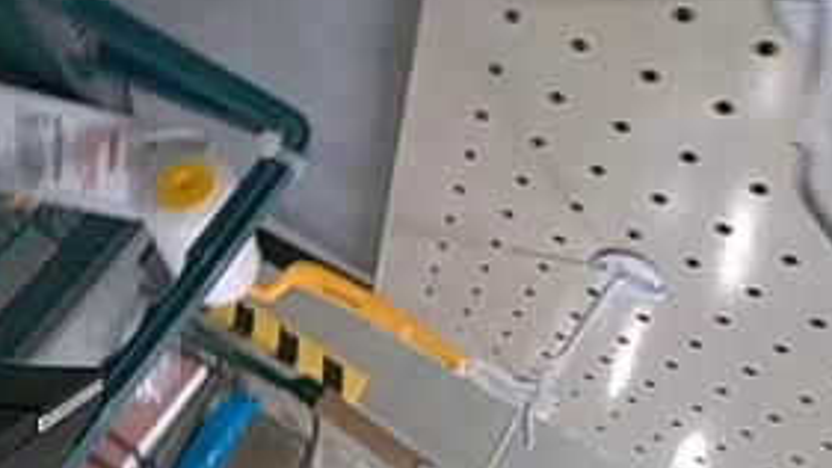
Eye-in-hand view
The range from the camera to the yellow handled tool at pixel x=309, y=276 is 12.3 in.
